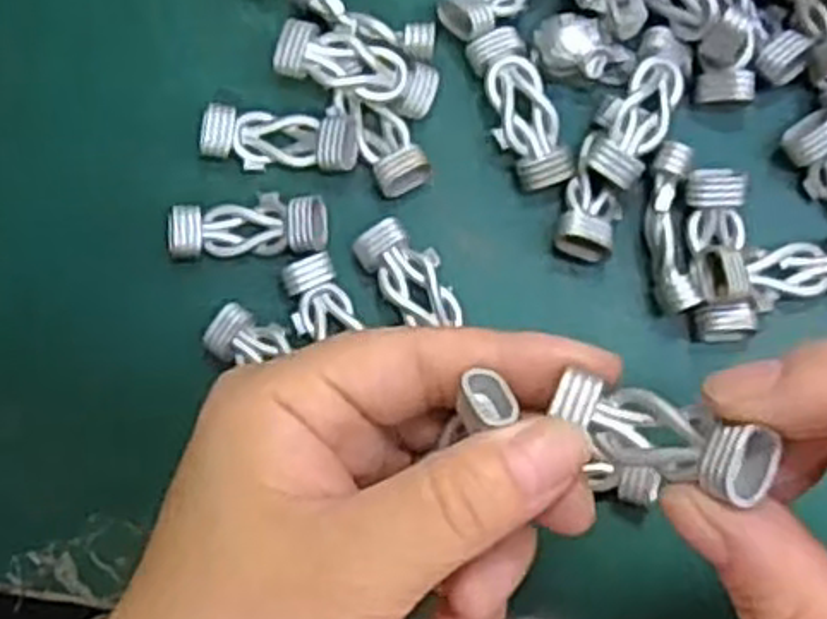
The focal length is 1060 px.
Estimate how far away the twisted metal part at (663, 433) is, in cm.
20.2
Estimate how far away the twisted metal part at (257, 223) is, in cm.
30.1
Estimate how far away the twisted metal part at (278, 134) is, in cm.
30.1
